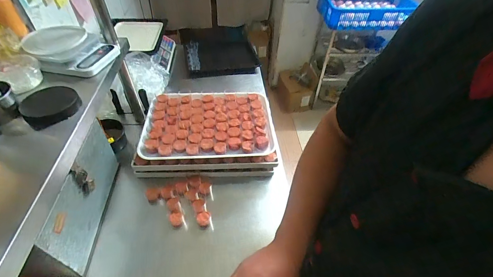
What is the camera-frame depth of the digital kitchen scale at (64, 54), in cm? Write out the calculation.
Edges: (22, 39), (120, 54)
Real span parallel to the image plane ≈ 27.4 cm
Apparent span = √((120 - 22)² + (54 - 39)²) = 99 px
Focal length ≈ 250 px
Depth = focal length · real span / apparent span = 250 · 27.4 / 99 = 69.2 cm
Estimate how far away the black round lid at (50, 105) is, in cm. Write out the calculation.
Edges: (22, 117), (78, 94)
Real span parallel to the image plane ≈ 13.5 cm
Apparent span = √((78 - 22)² + (117 - 94)²) = 61 px
Depth = focal length · real span / apparent span = 250 · 13.5 / 61 = 55.3 cm
